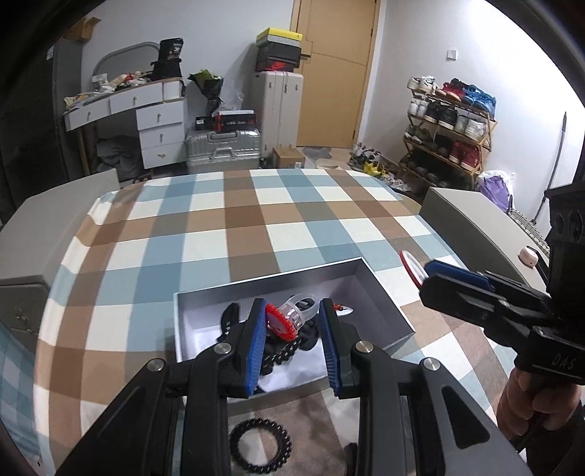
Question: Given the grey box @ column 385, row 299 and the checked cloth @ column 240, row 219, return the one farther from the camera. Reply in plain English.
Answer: The checked cloth is farther.

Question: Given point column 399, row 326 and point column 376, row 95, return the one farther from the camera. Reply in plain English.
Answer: Point column 376, row 95 is farther.

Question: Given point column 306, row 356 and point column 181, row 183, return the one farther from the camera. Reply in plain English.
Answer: Point column 181, row 183 is farther.

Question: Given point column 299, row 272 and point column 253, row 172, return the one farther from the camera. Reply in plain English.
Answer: Point column 253, row 172 is farther.

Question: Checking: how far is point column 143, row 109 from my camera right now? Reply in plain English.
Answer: The camera is 100.8 centimeters from point column 143, row 109.

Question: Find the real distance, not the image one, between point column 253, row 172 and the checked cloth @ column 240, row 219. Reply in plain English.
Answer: Around 19.8 centimeters.

